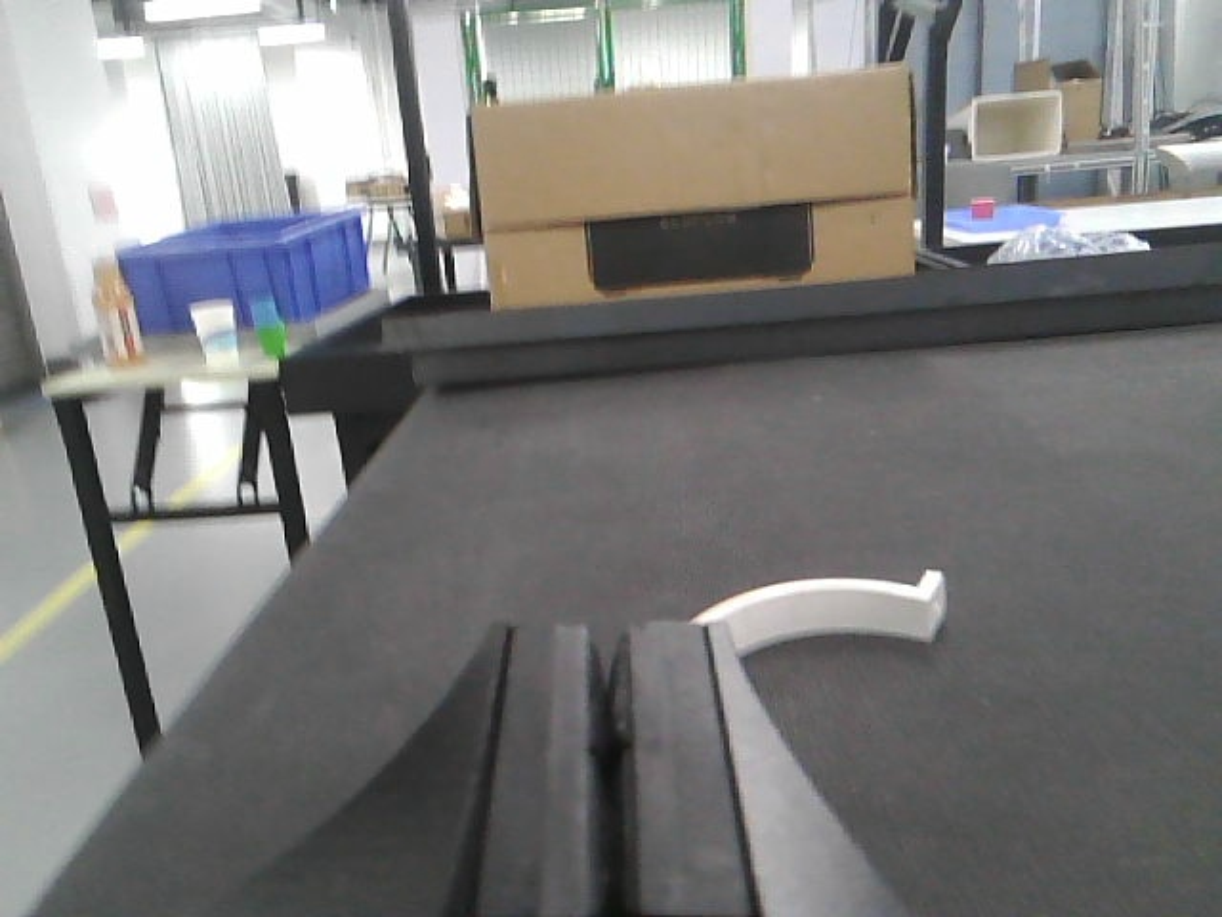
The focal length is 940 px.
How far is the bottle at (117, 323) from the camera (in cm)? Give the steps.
True size ~ 18.7 cm
Opposite edges: (103, 259), (127, 364)
Size in pixels = sqrt((127 - 103)**2 + (364 - 259)**2) = 108 px
Distance from the camera = focal length * true size / size in pixels = 940 * 18.7 / 108 = 162.8 cm
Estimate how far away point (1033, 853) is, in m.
0.314
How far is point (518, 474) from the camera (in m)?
0.755
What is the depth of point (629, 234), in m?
1.048
